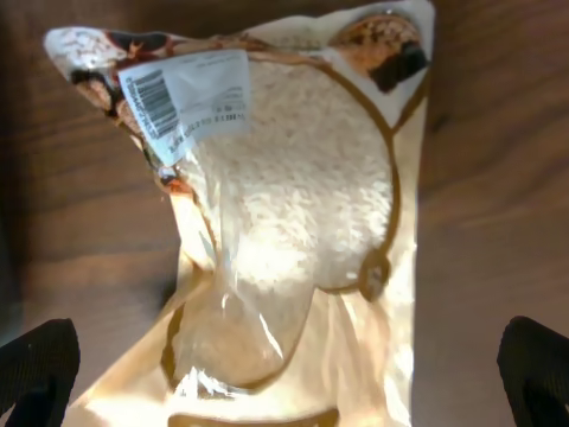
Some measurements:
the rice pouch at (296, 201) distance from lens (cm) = 15.3
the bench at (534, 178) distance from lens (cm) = 17.0
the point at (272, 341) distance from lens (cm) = 15.3
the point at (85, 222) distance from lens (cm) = 19.4
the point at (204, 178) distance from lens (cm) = 14.8
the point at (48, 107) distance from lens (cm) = 19.2
